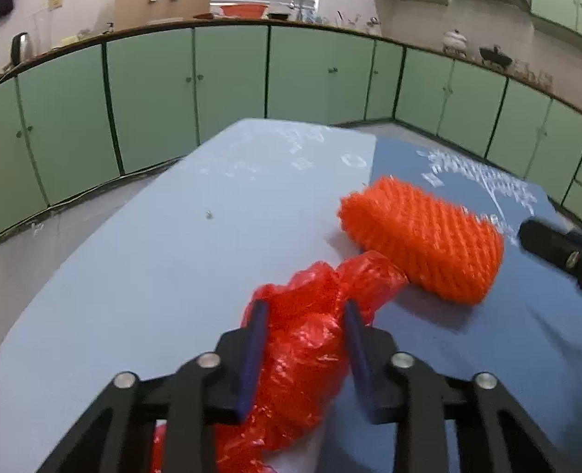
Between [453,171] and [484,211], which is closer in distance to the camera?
[484,211]

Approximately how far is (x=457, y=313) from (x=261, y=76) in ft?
5.320

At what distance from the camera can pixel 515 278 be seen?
0.195m

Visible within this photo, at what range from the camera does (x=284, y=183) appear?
0.970 feet

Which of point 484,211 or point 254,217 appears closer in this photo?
point 254,217

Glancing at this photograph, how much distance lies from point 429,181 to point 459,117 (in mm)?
2129

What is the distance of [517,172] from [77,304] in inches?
95.71

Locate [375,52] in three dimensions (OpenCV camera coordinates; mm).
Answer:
(630, -1429, 1805)

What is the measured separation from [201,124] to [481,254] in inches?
59.64

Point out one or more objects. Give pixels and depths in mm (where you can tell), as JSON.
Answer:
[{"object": "dark blue mat", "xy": [512, 329], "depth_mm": 154}, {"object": "crumpled red plastic bag", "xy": [300, 353], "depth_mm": 98}, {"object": "orange foam net", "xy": [425, 237]}, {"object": "light blue table", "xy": [156, 260], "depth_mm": 204}]

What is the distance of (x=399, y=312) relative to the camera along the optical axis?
0.170 meters

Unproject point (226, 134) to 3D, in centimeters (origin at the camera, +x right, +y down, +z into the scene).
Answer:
(-10.0, -15.7, 41.3)

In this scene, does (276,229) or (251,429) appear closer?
(251,429)

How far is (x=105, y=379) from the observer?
4.94 inches

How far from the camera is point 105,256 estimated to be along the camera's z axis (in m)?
0.204

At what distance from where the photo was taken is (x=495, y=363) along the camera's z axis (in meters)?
0.135

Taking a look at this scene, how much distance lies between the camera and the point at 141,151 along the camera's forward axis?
126.9cm

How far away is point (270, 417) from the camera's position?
0.091 metres
